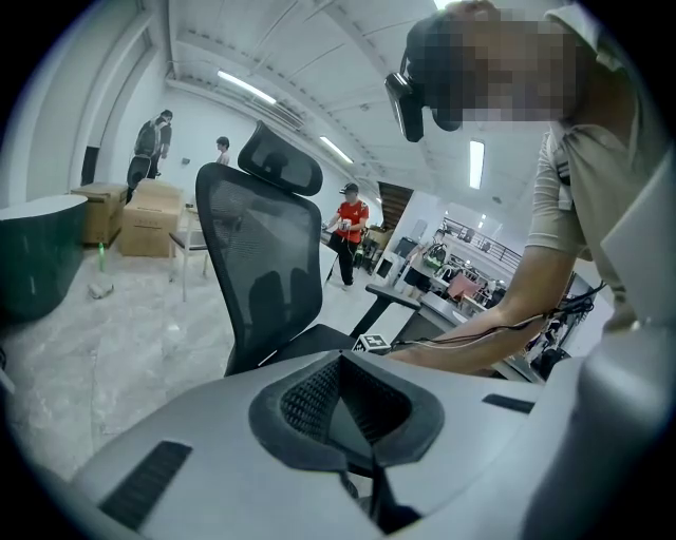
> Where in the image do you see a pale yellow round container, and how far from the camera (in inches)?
No pale yellow round container in view, so I can't say.
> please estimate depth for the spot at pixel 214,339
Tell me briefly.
Maybe 35.5 inches.
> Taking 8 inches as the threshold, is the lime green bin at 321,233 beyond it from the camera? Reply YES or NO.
I can't tell, because I don't see any lime green bin.
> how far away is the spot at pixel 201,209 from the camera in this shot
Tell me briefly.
Roughly 10.0 inches from the viewpoint.
